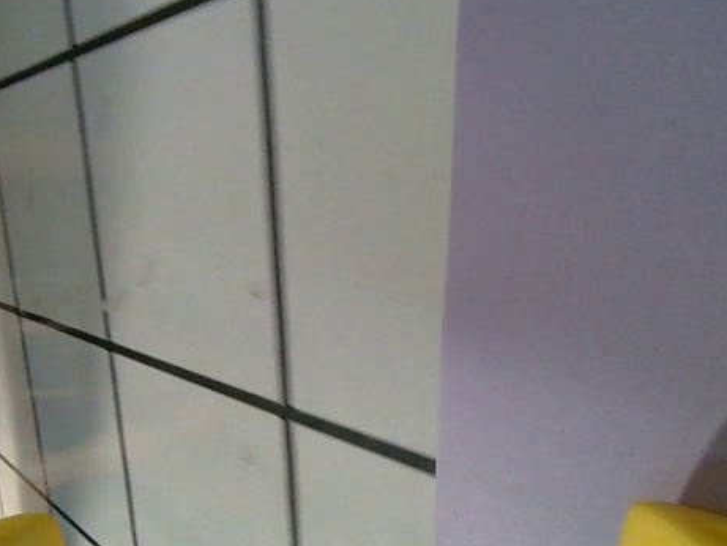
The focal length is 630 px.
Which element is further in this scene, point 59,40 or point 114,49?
point 59,40

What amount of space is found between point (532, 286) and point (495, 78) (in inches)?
1.32

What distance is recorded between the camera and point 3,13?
0.24m

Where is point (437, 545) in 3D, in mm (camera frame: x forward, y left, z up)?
(124, -15, -55)

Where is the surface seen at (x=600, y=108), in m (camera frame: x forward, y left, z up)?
(0.091, -0.033, 0.023)

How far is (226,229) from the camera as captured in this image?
0.16 m

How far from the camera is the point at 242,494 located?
173 millimetres

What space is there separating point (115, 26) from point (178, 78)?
1.46 inches

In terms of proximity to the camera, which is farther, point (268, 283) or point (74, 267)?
point (74, 267)

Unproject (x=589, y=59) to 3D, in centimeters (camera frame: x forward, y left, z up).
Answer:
(9.2, -3.2, 3.0)

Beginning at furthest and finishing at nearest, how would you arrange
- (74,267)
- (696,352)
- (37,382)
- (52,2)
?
(37,382) > (74,267) > (52,2) > (696,352)

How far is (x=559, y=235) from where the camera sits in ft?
0.32

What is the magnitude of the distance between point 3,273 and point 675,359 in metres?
0.30

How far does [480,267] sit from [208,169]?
0.272 feet

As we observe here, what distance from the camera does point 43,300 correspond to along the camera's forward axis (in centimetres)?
26.1

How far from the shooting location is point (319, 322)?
0.456ft

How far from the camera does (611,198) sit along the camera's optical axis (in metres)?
0.09

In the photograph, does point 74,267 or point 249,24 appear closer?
point 249,24

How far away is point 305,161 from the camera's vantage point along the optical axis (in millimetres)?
135

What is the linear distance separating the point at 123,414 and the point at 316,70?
0.502ft

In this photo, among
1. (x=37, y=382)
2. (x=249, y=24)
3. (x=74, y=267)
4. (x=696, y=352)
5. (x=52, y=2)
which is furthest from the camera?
(x=37, y=382)

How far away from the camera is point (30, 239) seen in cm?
26.1
